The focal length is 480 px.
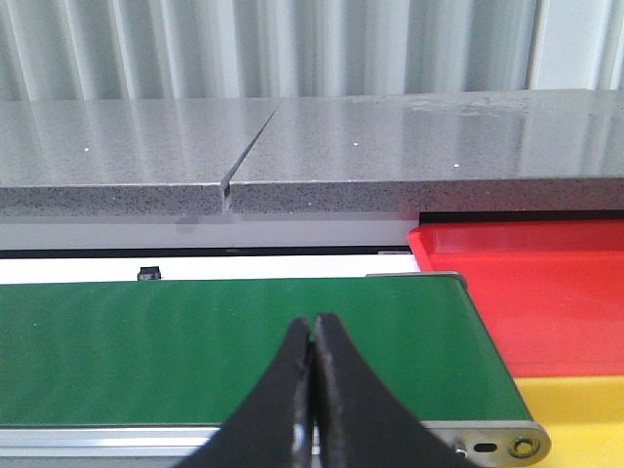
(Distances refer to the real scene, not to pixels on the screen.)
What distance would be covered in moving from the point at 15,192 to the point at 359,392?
0.58m

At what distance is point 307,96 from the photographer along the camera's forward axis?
3.396 ft

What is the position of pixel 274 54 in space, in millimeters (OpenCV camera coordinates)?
(-83, -346, 978)

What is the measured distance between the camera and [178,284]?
37.0cm

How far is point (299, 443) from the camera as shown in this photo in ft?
0.22

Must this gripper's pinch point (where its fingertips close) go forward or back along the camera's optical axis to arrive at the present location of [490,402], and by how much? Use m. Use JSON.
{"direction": "forward", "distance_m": 0.136}

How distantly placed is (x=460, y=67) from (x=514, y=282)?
2.062 feet

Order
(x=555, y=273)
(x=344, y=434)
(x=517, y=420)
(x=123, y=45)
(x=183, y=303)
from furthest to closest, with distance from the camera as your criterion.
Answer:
1. (x=123, y=45)
2. (x=555, y=273)
3. (x=183, y=303)
4. (x=517, y=420)
5. (x=344, y=434)

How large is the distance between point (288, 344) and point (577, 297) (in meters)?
0.44

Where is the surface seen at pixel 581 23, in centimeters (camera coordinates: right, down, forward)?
(50.7, -38.0, 91.8)

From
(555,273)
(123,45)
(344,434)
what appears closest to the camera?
(344,434)

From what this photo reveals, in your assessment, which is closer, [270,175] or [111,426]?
[111,426]

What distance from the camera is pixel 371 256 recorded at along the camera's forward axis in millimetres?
551

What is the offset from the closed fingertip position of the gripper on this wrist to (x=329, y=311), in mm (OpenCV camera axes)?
(9, 29, 215)

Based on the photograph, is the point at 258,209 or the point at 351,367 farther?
the point at 258,209

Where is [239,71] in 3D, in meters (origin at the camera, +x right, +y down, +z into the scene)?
(-0.157, -0.315, 0.993)

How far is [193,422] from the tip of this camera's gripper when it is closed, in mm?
162

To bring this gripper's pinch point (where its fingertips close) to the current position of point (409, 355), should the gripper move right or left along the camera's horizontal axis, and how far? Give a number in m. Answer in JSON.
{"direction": "right", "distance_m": 0.056}

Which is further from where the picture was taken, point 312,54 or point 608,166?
point 312,54

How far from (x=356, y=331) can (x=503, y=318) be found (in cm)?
18.1

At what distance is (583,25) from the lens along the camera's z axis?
919 mm

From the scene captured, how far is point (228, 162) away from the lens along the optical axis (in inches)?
23.13

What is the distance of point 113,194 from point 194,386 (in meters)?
0.33

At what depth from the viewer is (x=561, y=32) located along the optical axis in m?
0.93

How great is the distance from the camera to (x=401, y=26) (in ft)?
3.06

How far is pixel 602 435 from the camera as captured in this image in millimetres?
308

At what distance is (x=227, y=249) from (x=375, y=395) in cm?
50.3
